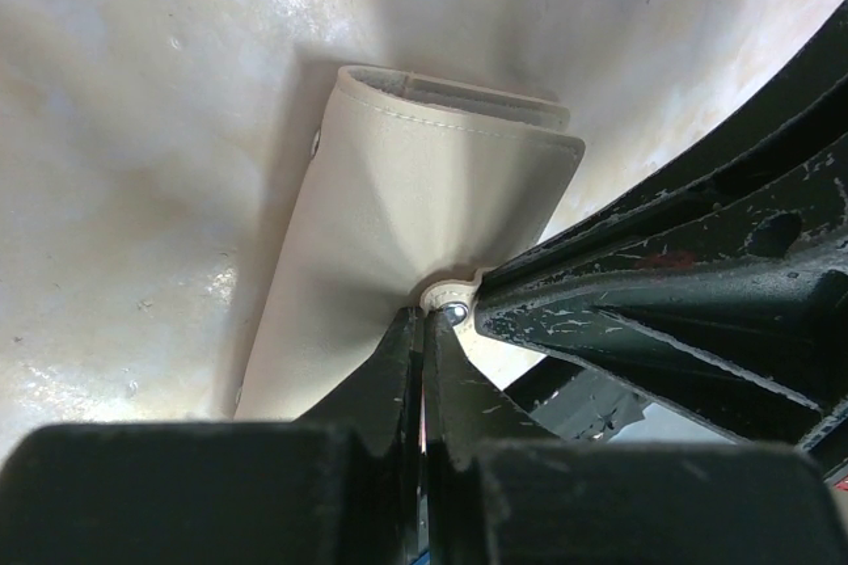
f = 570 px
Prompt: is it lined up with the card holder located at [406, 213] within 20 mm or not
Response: no

